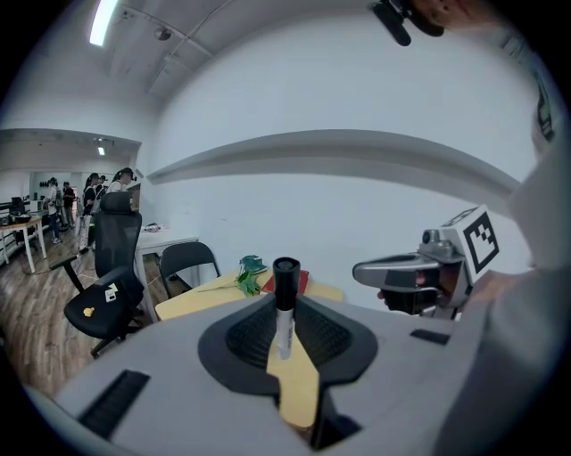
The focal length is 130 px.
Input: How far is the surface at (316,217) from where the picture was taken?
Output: 70.3 cm
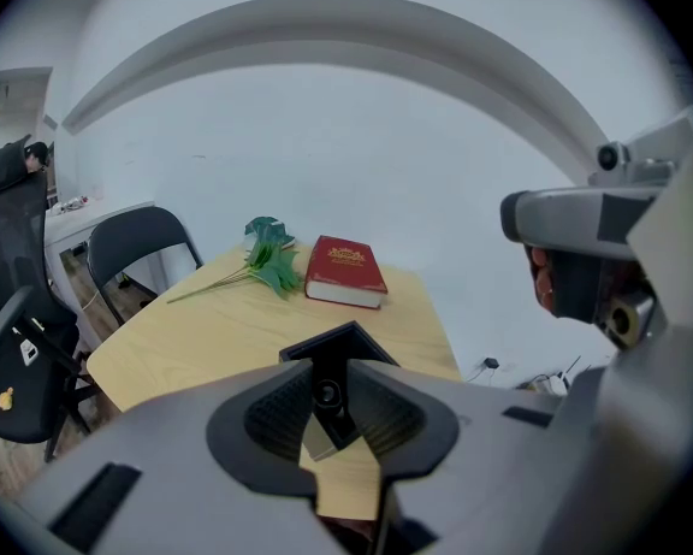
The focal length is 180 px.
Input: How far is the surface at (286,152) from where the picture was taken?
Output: 49.1 cm
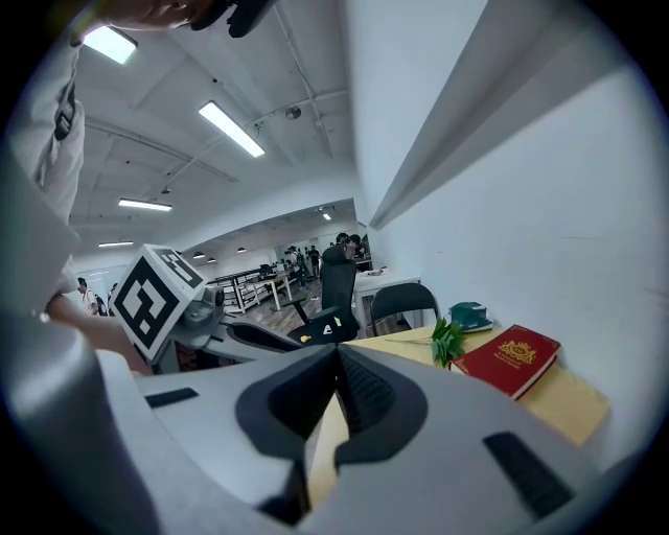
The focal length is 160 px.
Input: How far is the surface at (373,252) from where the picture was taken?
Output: 320.3 cm
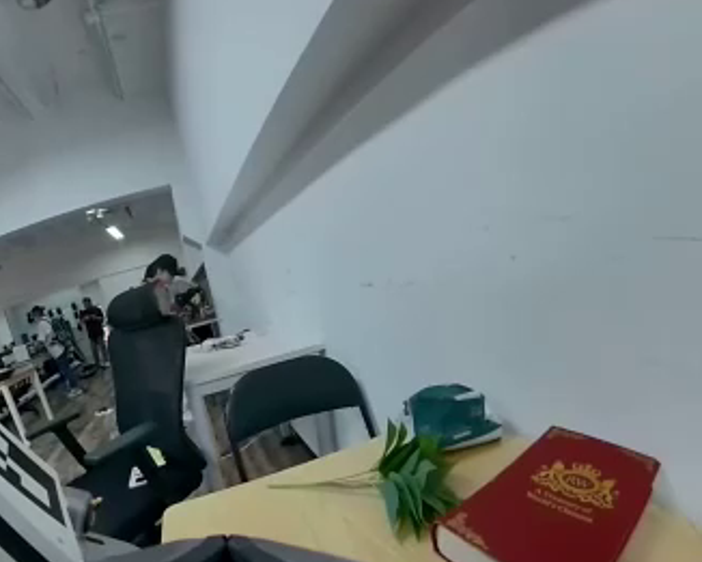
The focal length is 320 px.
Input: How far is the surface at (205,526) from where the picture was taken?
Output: 35.7 cm
